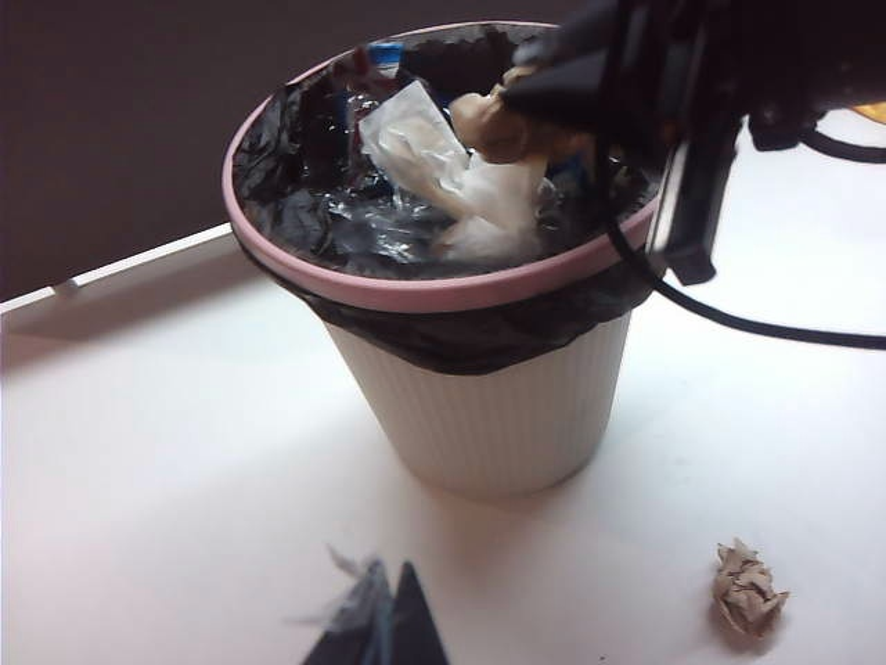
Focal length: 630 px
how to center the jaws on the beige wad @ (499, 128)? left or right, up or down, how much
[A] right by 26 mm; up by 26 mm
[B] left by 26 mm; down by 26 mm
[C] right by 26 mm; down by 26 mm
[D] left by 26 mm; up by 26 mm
[A]
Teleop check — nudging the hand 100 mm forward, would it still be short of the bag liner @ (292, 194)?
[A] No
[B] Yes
[B]
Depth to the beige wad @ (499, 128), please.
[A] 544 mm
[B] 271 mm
[B]
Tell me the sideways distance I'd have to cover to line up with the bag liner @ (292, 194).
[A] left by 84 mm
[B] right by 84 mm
[A]
